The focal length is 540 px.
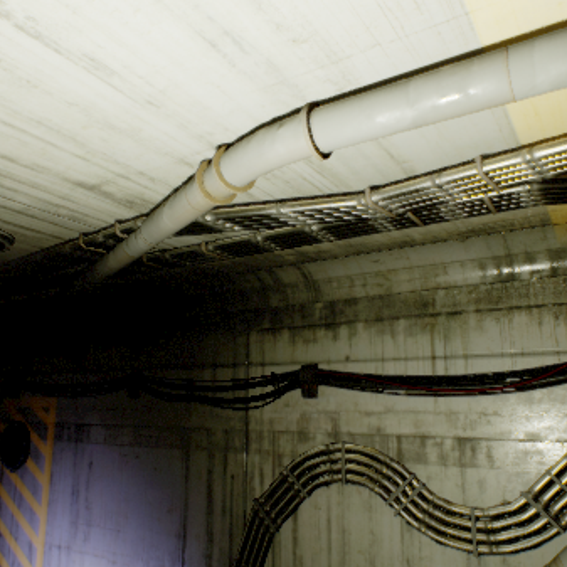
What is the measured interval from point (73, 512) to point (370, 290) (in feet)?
19.2

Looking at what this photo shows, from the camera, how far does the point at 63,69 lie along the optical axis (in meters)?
2.73

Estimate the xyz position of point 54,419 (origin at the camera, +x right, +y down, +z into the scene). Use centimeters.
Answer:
(-384, 229, 892)

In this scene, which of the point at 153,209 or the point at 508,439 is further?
the point at 508,439

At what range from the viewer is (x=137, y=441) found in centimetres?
786

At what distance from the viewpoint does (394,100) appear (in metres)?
2.69

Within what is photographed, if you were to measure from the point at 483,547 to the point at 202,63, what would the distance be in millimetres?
4979

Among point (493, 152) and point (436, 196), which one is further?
point (436, 196)

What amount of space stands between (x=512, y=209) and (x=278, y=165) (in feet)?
7.25

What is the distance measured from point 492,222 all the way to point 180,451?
5021 mm

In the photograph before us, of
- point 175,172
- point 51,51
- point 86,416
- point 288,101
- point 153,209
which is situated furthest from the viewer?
point 86,416

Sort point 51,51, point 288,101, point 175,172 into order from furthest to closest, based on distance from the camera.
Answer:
point 175,172
point 288,101
point 51,51

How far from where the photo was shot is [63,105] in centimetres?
305

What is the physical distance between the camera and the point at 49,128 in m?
3.31

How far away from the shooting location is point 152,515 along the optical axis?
7.45 m

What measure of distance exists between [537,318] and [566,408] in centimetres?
88

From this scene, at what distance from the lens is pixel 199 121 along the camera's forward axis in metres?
3.24

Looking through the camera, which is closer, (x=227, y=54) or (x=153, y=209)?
(x=227, y=54)

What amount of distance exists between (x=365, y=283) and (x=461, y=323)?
1.19 m

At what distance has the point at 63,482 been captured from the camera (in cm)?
853

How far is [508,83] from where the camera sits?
8.01 ft

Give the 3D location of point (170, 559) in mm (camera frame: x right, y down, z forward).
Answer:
(-1516, 3704, 7151)

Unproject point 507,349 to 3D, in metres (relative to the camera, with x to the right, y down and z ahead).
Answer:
(2.25, 0.66, 5.47)
